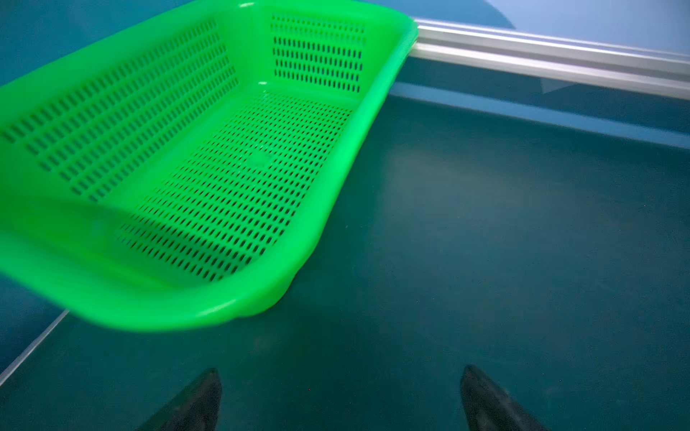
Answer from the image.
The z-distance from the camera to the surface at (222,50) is 12 inches.
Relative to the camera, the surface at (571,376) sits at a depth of 6 inches.
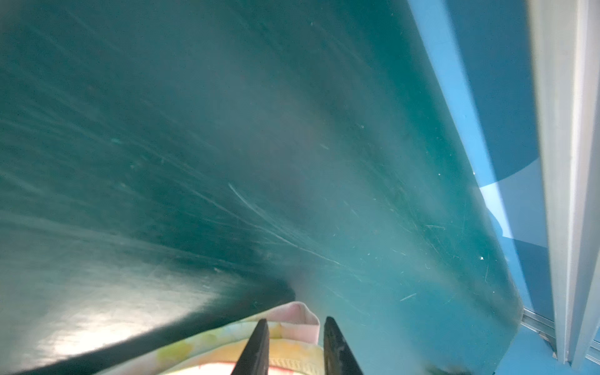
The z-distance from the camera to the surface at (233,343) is 4 inches.
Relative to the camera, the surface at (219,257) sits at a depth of 4 inches.
